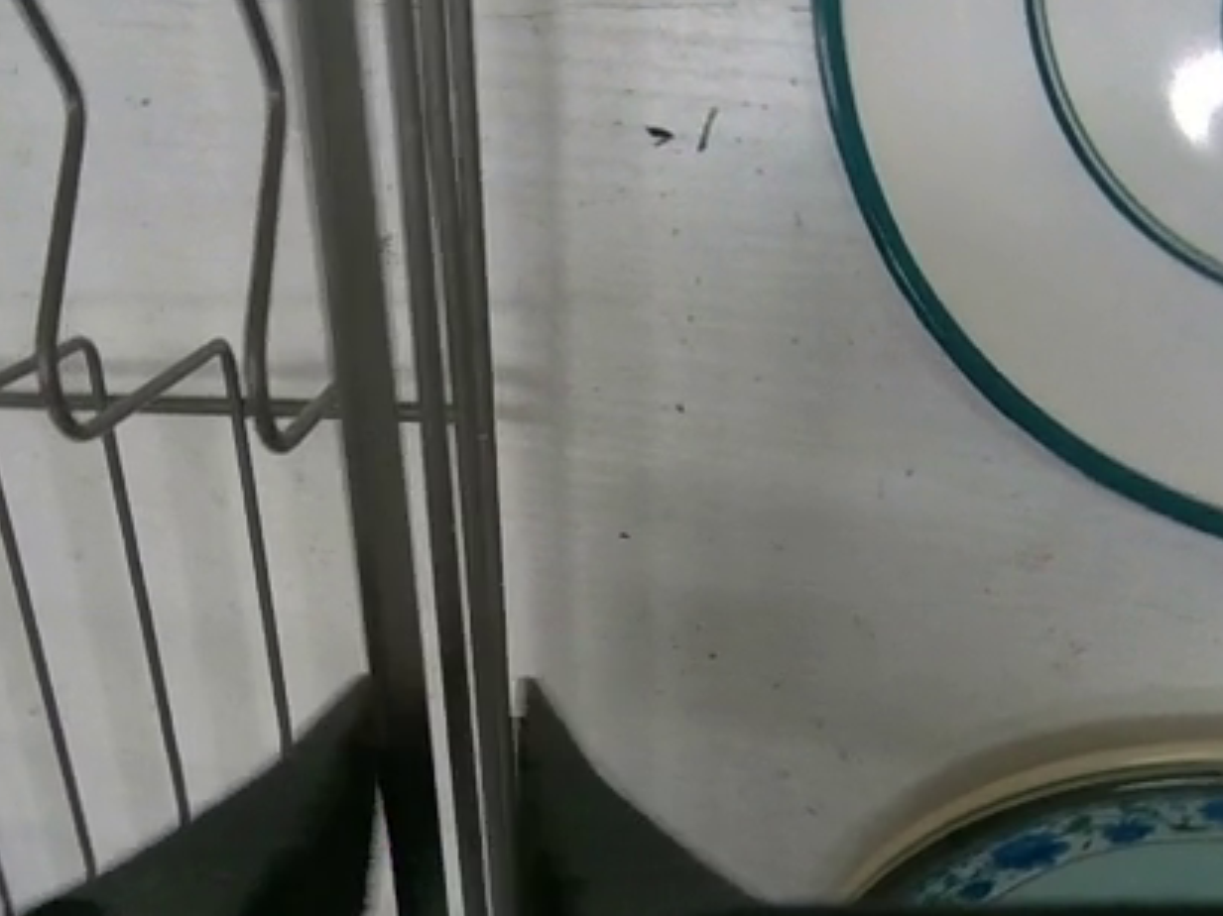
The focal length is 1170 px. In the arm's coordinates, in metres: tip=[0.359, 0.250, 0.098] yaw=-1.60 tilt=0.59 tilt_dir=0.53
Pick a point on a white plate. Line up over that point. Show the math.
White plate: pixel (1138, 84)
Spot straight below the gripper: (608, 510)
Offset right in the picture: about 0.076 m
Offset up in the picture: about 0.075 m
Picture right, in the arm's axes = (cos(yaw), sin(yaw)) = (cos(-1.60), sin(-1.60)) = (-0.029, -1.000)
Picture up, in the arm's axes = (-sin(yaw), cos(yaw)) = (1.000, -0.029)
Move = offset right * picture right + offset up * picture up = 0.076 * (-0.029, -1.000) + 0.075 * (1.000, -0.029) = (0.073, -0.078) m
Target = tip + move = (0.359, 0.250) + (0.073, -0.078) = (0.432, 0.172) m
Length of the move = sqrt(0.073^2 + (-0.078)^2) = 0.107 m
Lined up already (within 0.02 m)? 0.107 >= 0.02, so no
